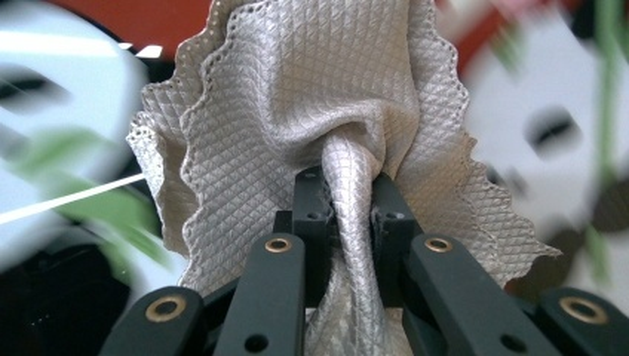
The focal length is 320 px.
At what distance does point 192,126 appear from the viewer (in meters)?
0.087

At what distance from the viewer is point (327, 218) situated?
0.078 m

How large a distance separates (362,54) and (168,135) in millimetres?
60

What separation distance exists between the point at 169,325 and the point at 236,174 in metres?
0.048

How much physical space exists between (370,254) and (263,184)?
3.8 centimetres

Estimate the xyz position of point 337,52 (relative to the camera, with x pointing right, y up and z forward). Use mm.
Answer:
(7, 34, 88)

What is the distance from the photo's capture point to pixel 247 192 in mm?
95

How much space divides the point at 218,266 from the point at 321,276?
0.034 m

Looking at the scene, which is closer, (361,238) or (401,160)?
(361,238)

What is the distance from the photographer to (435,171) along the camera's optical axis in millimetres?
112

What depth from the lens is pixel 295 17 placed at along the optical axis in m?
0.083

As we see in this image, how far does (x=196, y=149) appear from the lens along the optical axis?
0.089m

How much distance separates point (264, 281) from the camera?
0.201ft

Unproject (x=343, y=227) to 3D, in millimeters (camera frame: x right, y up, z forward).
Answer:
(7, -12, 80)

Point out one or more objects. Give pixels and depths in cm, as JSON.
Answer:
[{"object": "quilted cloth", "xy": [319, 82], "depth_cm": 9.0}]

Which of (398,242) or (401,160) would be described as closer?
(398,242)

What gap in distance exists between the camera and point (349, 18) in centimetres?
8.6
